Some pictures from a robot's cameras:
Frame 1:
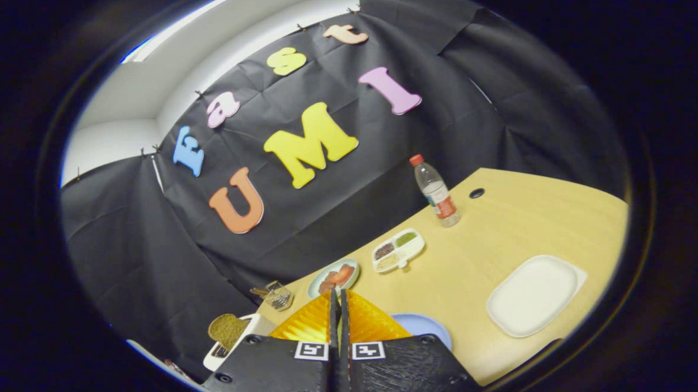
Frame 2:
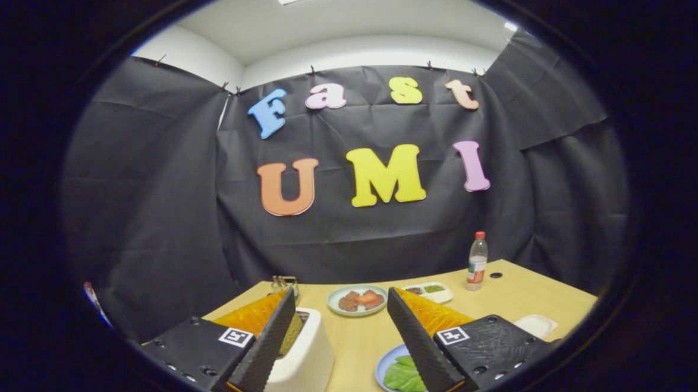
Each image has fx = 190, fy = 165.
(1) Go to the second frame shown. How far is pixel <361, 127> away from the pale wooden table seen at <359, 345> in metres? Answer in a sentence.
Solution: Going straight from pixel <361, 127> to the pale wooden table seen at <359, 345> covers 1.035 m.
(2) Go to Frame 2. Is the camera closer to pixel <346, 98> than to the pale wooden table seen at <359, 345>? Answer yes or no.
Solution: No.
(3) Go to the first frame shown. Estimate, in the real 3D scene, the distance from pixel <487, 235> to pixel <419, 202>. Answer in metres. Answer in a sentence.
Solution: Pixel <487, 235> and pixel <419, 202> sit about 0.493 m from each other.
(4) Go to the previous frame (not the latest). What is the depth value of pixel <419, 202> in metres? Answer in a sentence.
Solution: Pixel <419, 202> sits 0.831 m from the camera.
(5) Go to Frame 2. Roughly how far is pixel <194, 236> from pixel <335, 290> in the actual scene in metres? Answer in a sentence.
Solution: Pixel <335, 290> lies at a distance from pixel <194, 236> of about 0.700 m.
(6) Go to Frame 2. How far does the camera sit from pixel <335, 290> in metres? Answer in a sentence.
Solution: The estimated depth of pixel <335, 290> from the camera is 0.612 m.
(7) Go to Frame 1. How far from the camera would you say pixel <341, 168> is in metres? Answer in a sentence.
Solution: Pixel <341, 168> appears at a camera distance of 0.836 m.
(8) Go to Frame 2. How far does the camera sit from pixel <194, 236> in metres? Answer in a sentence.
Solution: Looking through the camera, pixel <194, 236> is about 0.651 m away.
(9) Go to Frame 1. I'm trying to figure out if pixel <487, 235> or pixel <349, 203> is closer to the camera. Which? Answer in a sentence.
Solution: Pixel <487, 235> and pixel <349, 203> differ in depth, and the closer of them is pixel <487, 235>.
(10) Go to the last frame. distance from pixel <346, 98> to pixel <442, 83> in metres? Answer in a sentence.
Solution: The distance from pixel <346, 98> to pixel <442, 83> is 0.657 m.
